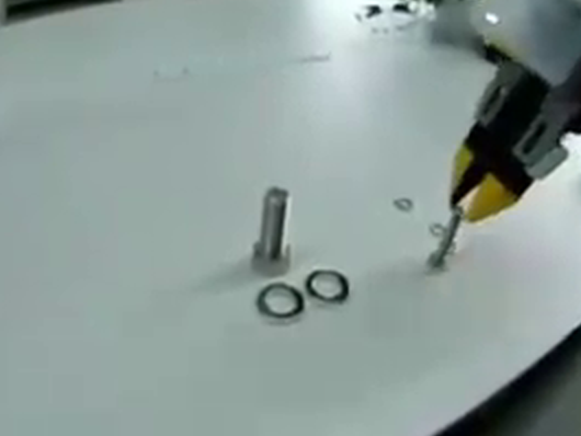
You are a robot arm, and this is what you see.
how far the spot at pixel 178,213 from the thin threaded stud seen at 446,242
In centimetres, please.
roughly 23.6 centimetres
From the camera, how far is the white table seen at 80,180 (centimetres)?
About 43.9 centimetres.
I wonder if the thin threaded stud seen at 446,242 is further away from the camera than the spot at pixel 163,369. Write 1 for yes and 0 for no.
1
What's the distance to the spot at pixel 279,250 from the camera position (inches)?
Close to 14.2 inches.
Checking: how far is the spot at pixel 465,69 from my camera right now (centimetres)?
Around 85.8 centimetres.
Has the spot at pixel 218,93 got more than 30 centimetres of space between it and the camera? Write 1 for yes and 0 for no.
1
